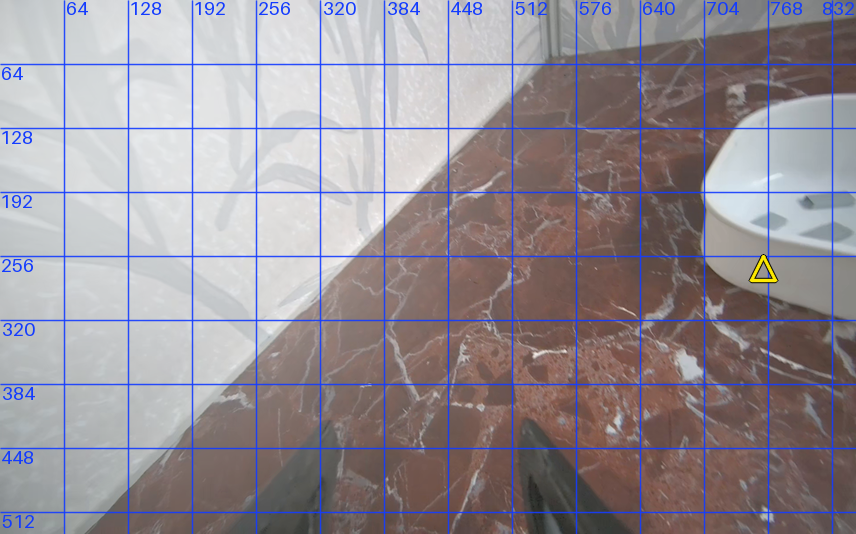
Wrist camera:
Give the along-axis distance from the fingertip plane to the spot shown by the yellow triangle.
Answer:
11.5 centimetres.
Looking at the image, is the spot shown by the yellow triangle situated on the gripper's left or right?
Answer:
Right.
